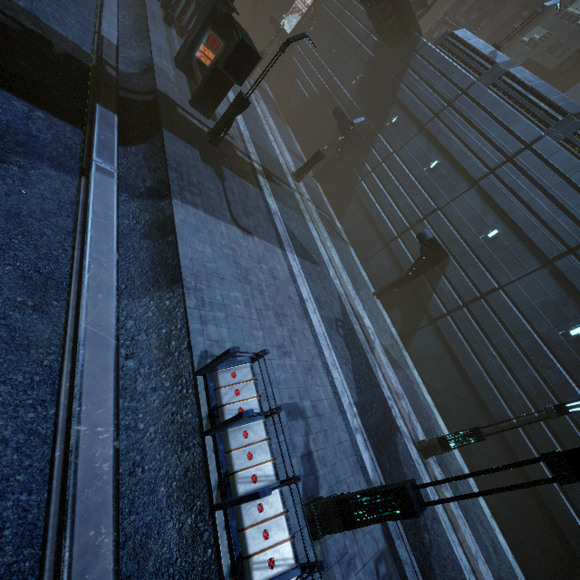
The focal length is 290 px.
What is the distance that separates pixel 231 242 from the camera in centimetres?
999

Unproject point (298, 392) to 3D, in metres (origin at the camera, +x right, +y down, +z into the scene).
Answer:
(0.25, 2.94, 8.28)

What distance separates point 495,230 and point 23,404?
65.1ft

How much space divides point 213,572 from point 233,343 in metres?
4.22

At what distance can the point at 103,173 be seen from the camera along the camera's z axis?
25.9 ft

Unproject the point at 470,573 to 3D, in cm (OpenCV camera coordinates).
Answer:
(604, 946, 969)

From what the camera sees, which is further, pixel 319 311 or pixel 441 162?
pixel 441 162

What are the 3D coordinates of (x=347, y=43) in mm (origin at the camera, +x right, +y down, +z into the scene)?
(5268, -22523, 26547)

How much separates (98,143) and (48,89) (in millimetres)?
3060

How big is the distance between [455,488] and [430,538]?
4.15 meters

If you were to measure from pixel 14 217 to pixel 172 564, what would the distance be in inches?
294

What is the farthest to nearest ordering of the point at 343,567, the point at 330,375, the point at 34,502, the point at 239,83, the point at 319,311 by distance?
the point at 239,83
the point at 319,311
the point at 330,375
the point at 343,567
the point at 34,502

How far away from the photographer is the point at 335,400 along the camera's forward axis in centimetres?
942

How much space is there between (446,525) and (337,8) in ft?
132

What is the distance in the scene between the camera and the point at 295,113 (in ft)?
97.1

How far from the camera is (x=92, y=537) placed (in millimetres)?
4020

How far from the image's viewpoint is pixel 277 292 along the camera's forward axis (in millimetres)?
10438

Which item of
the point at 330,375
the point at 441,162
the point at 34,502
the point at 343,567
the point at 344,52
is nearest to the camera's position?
the point at 34,502

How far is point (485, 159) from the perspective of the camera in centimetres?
1692

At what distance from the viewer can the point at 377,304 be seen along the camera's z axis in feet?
60.6

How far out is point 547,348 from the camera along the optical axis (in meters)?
13.8

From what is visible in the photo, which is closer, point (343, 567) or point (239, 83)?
point (343, 567)

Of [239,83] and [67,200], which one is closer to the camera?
[67,200]
